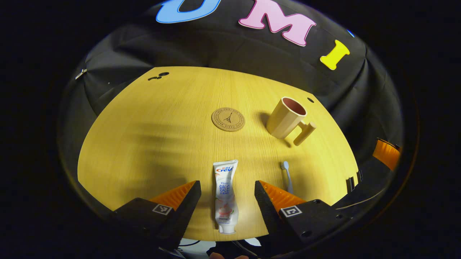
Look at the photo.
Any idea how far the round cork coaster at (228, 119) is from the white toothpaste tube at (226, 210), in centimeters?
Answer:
Approximately 25.3 centimeters
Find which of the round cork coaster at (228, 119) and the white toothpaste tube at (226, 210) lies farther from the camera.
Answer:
The round cork coaster
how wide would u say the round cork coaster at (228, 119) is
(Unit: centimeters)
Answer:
Approximately 9.4 centimeters
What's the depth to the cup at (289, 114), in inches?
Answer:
Approximately 9.2 inches
